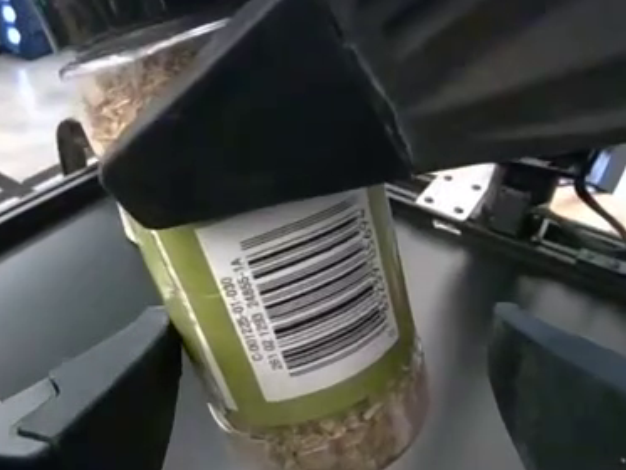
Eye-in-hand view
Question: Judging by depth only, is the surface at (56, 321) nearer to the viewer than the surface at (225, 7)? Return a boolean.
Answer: False

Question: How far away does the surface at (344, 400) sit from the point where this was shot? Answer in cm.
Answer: 9.3 cm

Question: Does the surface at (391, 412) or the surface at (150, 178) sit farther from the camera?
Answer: The surface at (391, 412)

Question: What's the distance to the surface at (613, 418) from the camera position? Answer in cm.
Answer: 7.1 cm

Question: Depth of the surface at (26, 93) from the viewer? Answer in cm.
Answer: 286.0 cm

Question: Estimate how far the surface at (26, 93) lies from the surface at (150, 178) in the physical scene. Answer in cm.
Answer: 327.8 cm

